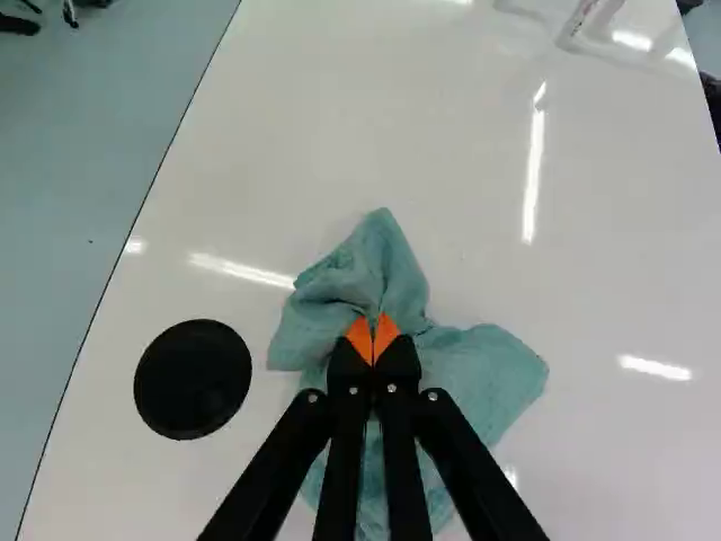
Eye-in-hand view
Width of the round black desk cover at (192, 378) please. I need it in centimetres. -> roughly 9.0 cm
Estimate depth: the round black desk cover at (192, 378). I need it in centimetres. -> Looks like 20.9 cm.
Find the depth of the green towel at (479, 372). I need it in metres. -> That's 0.200 m.
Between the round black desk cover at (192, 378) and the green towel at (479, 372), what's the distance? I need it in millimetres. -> 221 mm or so.
